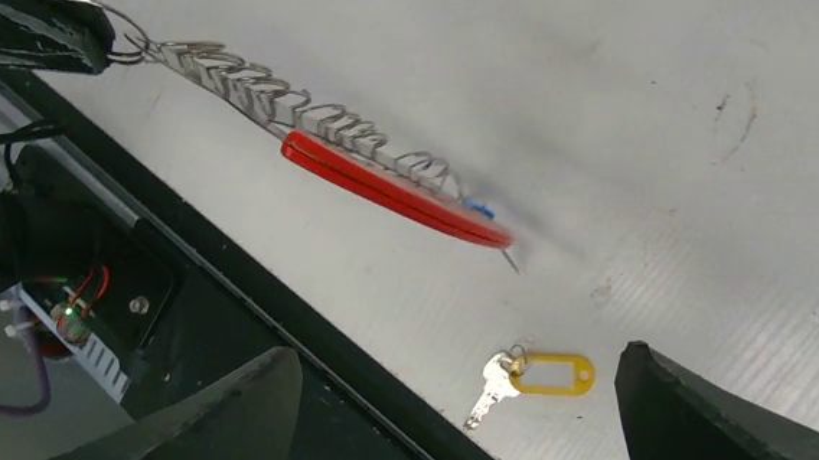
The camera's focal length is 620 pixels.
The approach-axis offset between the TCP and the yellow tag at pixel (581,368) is 102 mm.
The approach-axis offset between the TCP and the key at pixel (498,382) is 105 mm.
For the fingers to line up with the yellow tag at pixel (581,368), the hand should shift 68 mm to the right.
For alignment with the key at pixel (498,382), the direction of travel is right.
